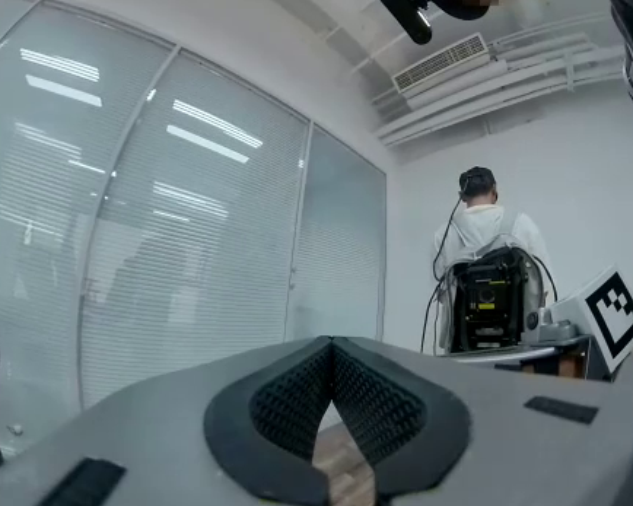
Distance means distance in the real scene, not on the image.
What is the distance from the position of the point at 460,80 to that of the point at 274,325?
105.77 inches

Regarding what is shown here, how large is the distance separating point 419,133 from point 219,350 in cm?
278.7

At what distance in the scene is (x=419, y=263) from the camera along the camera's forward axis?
2134mm

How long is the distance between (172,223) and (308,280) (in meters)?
0.952

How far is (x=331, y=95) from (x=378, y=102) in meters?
0.954

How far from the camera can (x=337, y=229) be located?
1.835 metres

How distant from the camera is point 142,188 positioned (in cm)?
96.4

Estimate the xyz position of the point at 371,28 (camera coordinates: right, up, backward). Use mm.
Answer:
(543, 2328, -1572)

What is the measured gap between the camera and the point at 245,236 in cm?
133.1

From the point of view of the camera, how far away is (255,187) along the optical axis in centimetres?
139.7

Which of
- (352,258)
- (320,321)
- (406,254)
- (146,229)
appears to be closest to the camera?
(146,229)

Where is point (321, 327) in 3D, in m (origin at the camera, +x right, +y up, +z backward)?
(0.035, -0.563, -1.636)

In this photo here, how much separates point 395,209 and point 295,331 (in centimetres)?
177.3

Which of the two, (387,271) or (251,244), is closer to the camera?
(251,244)

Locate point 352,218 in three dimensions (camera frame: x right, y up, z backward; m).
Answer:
(0.327, 0.320, -1.975)

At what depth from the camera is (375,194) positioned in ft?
7.402

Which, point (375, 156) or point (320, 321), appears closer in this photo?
point (320, 321)

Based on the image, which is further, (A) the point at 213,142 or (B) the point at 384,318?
(B) the point at 384,318

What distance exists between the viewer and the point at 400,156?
259.0 centimetres

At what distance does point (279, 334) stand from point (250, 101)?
5.500 feet

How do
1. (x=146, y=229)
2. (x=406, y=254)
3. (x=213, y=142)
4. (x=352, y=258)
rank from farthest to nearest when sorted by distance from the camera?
(x=406, y=254)
(x=352, y=258)
(x=213, y=142)
(x=146, y=229)

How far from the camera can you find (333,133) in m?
1.886

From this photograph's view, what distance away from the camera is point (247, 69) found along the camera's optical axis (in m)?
1.343
